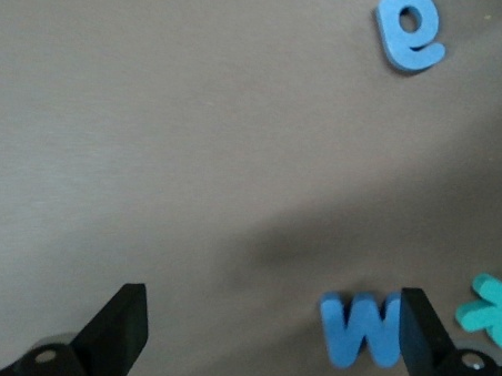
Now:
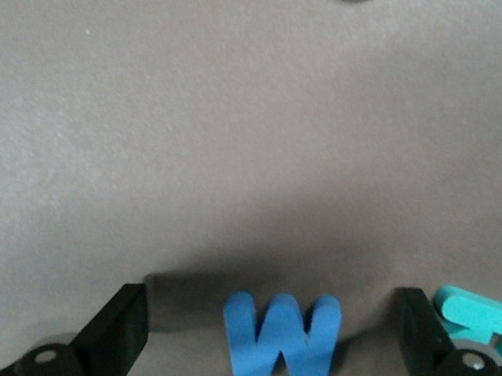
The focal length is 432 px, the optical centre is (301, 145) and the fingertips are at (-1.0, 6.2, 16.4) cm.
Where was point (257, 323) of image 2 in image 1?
[345, 315]
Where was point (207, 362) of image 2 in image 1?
[307, 346]
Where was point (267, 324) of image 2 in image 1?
[352, 315]
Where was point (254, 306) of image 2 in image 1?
[342, 302]
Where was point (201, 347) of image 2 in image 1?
[302, 335]
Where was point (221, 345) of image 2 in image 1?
[318, 333]
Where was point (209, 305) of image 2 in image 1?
[306, 302]
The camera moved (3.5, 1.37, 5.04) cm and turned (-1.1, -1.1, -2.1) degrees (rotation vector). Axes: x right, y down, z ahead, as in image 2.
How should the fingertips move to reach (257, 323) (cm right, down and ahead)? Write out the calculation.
Same point in image 1: (345, 315)
Lens distortion: small
Without the rotation = (345, 315) rotated by (1.1, 1.1, 2.1) degrees = (347, 307)
Shift in x = 347 − 257 = 90 px
Pixels from centre = 347 − 301 = 46 px
Depth = (focal length × move right − pixels from centre × move ahead) ÷ shift = (432 × 3.5 − 46 × 5.04) ÷ 90 = (1512 − 231.84) ÷ 90 = 1280.16 ÷ 90 = 14.2 cm
Right of the camera = (x − centre x) × depth ÷ focal length = (257 − 301) × 14.2 ÷ 432 = -1.4 cm
Down from the camera = (y − centre y) × depth ÷ focal length = (323 − 145) × 14.2 ÷ 432 = 5.9 cm
Offset = (right, down, depth) − fingertips = (-1.4, 5.9, 14.2) − (-1.0, 6.2, 16.4) = (-0.4, -0.3, -2.2) cm
Between the fingers? yes
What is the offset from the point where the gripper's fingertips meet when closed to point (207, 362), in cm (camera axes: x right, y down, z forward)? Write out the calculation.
Same point in image 1: (307, 346)
Lens distortion: small
Without the rotation = (307, 346) rotated by (1.1, 1.1, 2.1) degrees = (308, 336)
Shift in x = 308 − 207 = 101 px
Pixels from centre = 308 − 301 = 7 px
Depth = (focal length × move right − pixels from centre × move ahead) ÷ shift = (432 × 3.5 − 7 × 5.04) ÷ 101 = (1512 − 35.28) ÷ 101 = 1476.72 ÷ 101 = 14.6 cm
Right of the camera = (x − centre x) × depth ÷ focal length = (207 − 301) × 14.6 ÷ 432 = -3.2 cm
Down from the camera = (y − centre y) × depth ÷ focal length = (362 − 145) × 14.6 ÷ 432 = 7.3 cm
Offset = (right, down, depth) − fingertips = (-3.2, 7.3, 14.6) − (-1.0, 6.2, 16.4) = (-2.2, 1.1, -1.8) cm
Between the fingers? maybe
